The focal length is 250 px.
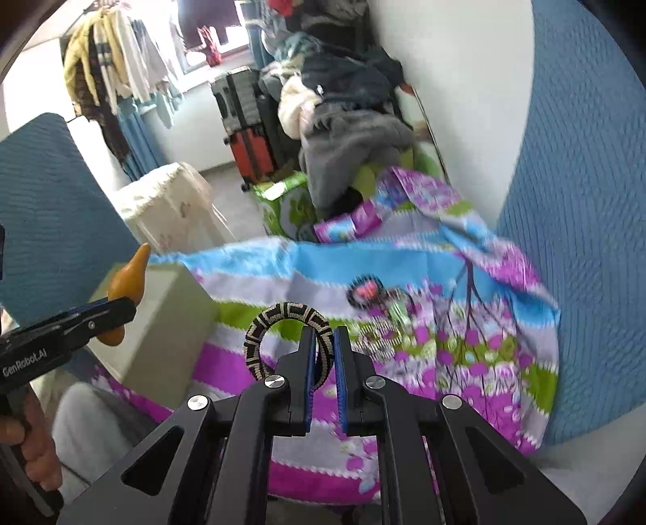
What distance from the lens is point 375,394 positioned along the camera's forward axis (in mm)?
71

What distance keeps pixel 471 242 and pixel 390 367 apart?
26.1cm

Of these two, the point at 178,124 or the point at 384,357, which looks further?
the point at 178,124

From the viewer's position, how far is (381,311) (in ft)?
1.066

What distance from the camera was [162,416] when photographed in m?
0.252

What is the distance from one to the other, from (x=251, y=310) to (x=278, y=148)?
127.3 centimetres

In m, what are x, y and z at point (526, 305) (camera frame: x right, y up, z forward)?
(0.280, -0.048, 0.248)

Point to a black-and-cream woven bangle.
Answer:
(289, 337)

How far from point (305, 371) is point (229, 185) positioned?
1988 mm

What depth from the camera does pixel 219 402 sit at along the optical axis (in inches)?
2.76

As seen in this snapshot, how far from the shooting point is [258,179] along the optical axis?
159.1cm

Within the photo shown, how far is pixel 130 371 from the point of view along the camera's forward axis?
19.5 centimetres

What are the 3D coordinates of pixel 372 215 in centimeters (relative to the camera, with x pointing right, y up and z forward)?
(12.7, 13.4, 59.6)

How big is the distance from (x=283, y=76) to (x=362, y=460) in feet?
5.059

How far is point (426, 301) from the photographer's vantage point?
0.315m

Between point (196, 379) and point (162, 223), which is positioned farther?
point (162, 223)

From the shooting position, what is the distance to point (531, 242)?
0.811 ft
